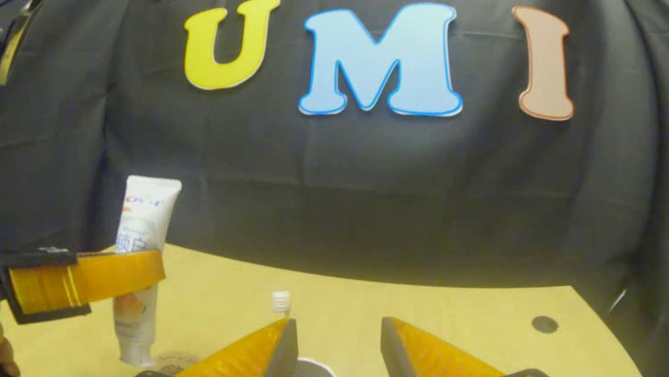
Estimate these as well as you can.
The camera is separated from the spot at x=522, y=114 by 0.468 m.
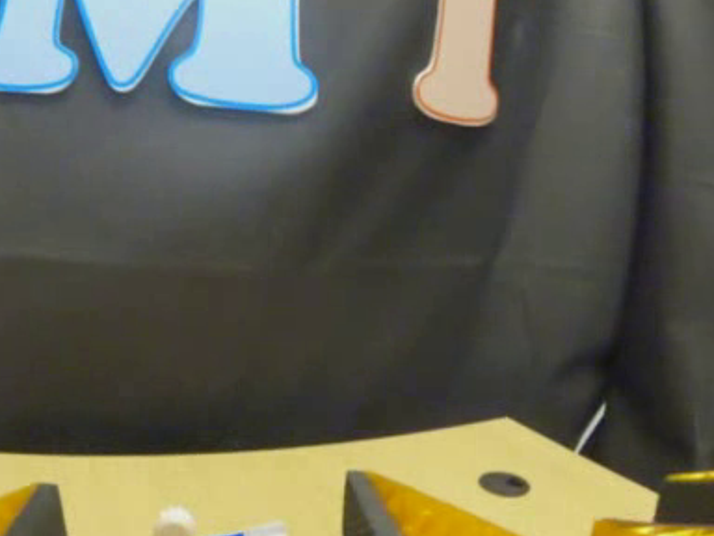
The camera is separated from the spot at x=168, y=211 by 0.679 m.
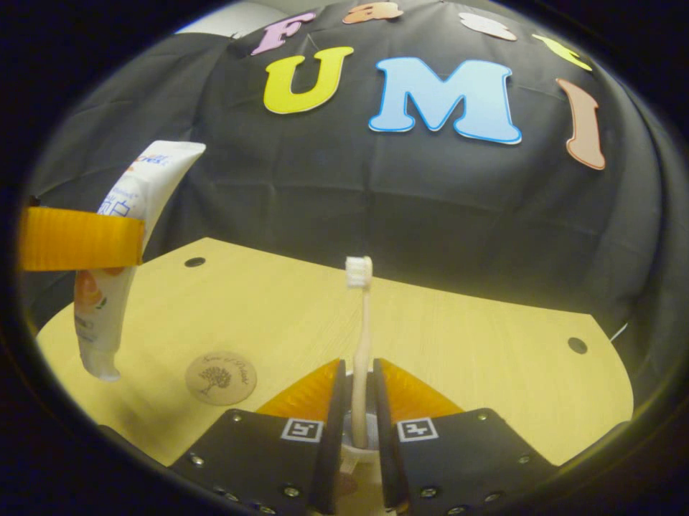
The camera is separated from the spot at x=458, y=262 by 0.497 m.
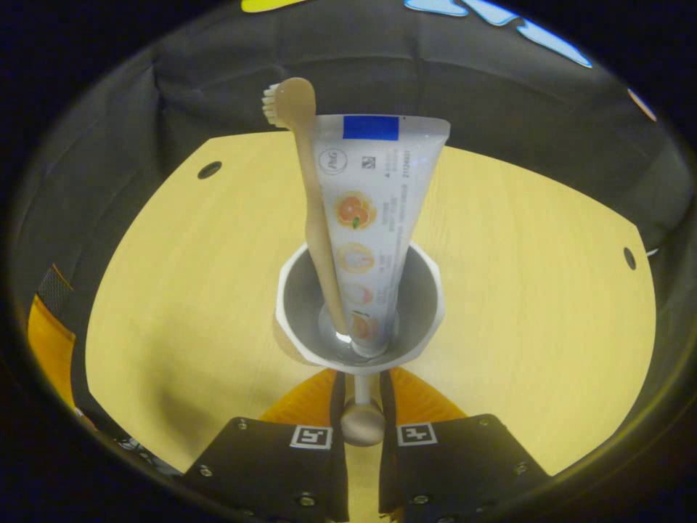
The camera is separated from the spot at x=523, y=239 by 0.241 m.
